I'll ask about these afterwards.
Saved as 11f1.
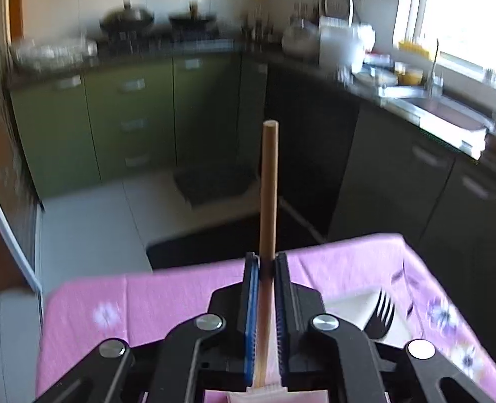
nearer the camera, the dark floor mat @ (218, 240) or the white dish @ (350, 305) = the white dish
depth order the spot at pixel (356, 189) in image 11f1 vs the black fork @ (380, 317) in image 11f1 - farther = the spot at pixel (356, 189) in image 11f1
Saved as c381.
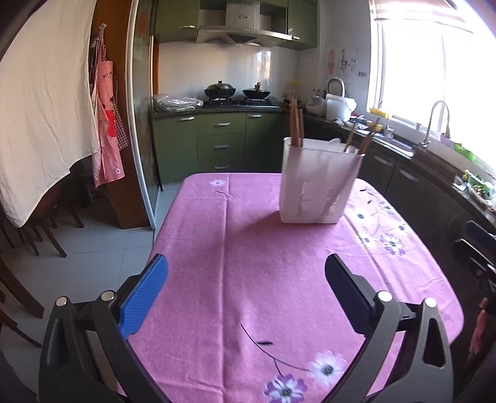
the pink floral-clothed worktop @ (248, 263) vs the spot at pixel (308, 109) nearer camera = the pink floral-clothed worktop @ (248, 263)
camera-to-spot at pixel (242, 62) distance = 180.7 cm
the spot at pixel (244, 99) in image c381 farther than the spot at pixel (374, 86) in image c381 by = 75.1 cm
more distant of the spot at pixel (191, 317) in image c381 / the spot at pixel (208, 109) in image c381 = the spot at pixel (208, 109) in image c381
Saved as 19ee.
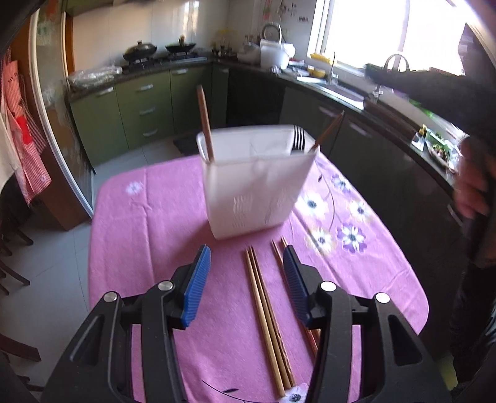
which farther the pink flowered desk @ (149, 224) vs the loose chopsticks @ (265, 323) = the pink flowered desk
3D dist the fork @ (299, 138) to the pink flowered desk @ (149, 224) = 29.0 cm
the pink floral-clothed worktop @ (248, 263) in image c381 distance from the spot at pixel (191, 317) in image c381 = 12.1 cm
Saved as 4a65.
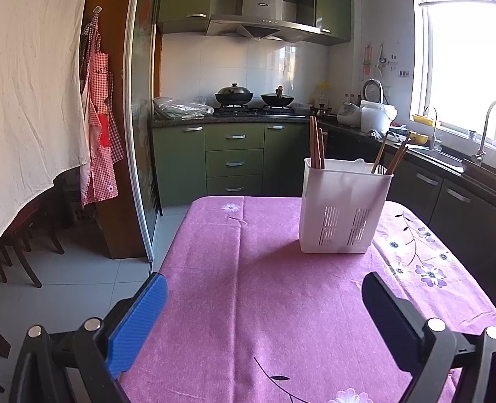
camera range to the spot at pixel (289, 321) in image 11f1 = 8.4 cm
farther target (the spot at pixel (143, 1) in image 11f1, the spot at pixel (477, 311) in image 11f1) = the spot at pixel (143, 1) in image 11f1
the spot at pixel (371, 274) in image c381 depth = 26.1 cm
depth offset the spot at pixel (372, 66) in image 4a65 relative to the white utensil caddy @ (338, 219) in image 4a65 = 129.8 cm
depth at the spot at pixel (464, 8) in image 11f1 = 98.5 cm
